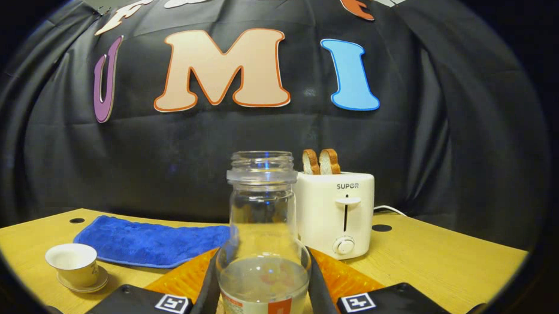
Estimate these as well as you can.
Need the closer of point x=411, y=75 and point x=350, y=206 to the camera.
Answer:
It's point x=350, y=206.
Need the closer of point x=224, y=270 and point x=359, y=97 to the camera.
Answer:
It's point x=224, y=270.
So how far away from us is point x=137, y=69 in this picture? Report lengths in mm.
Answer:
Its depth is about 401mm.
